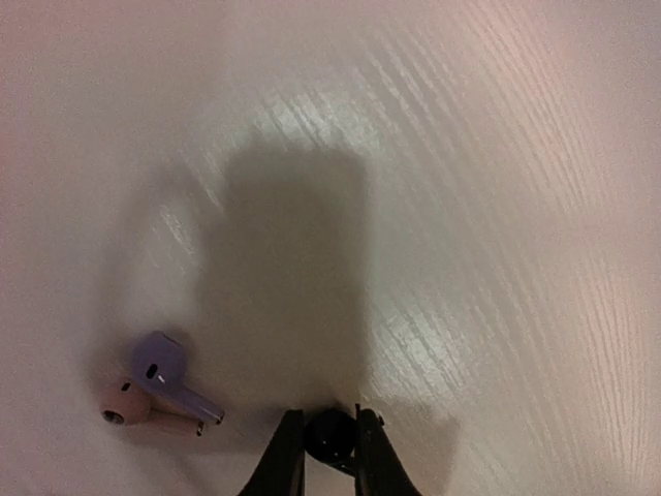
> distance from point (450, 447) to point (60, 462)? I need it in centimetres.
15.3 centimetres
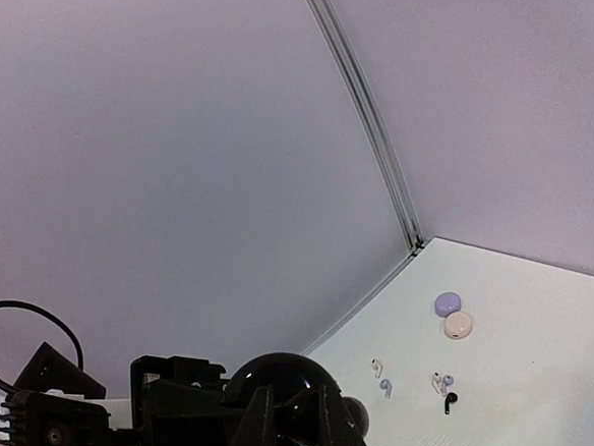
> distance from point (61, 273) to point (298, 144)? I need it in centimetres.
46.7 centimetres
